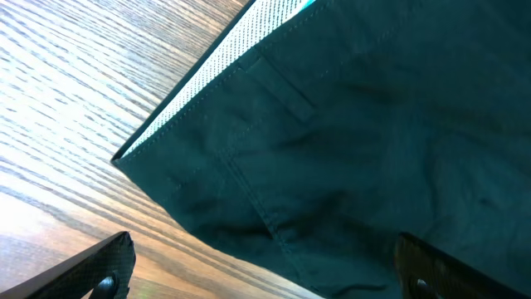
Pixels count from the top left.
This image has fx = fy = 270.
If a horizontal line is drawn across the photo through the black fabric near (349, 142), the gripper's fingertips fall below it.
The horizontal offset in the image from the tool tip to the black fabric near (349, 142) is 5.6cm right.
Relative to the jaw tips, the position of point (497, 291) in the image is lower.
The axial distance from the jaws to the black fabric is 9.2cm.
